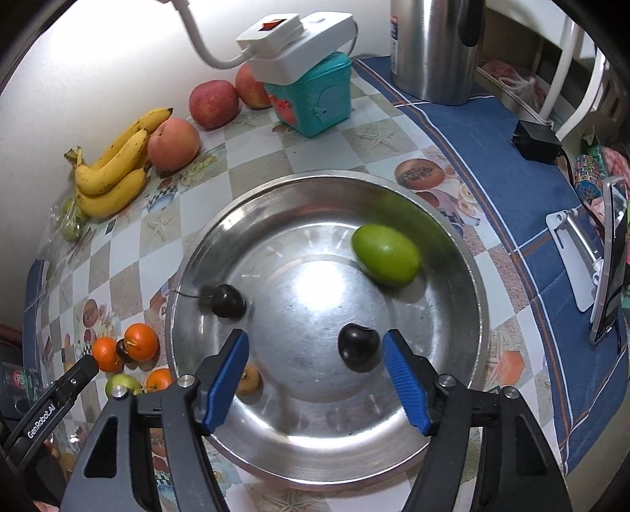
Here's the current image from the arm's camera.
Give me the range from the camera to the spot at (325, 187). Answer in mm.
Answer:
188 mm
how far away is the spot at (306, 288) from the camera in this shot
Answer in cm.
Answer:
19.2 cm
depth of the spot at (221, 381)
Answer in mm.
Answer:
76 mm
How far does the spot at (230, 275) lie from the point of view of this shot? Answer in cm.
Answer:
20.2 cm
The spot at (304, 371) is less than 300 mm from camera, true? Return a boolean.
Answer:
true
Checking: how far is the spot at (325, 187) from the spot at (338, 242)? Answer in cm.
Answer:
4.7 cm
